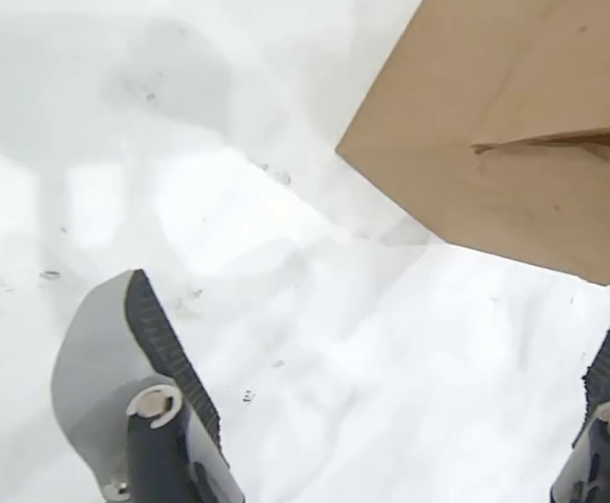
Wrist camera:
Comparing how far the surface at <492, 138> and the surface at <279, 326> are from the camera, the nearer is the surface at <492, 138>.
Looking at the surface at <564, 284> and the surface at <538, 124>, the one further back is the surface at <564, 284>.
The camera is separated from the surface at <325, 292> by 0.19 m.
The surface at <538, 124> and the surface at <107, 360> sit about 0.10 m from each other.
